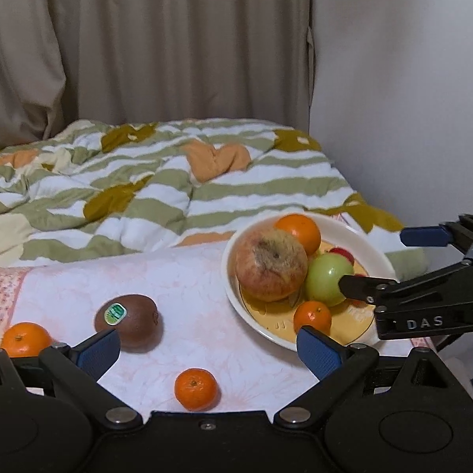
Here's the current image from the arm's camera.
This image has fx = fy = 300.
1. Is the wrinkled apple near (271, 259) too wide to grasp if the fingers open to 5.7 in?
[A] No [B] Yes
A
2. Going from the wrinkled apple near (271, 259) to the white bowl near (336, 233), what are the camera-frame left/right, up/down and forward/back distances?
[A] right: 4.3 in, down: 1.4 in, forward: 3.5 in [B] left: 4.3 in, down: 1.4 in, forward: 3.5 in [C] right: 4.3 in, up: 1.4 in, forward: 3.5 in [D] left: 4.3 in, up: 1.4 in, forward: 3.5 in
C
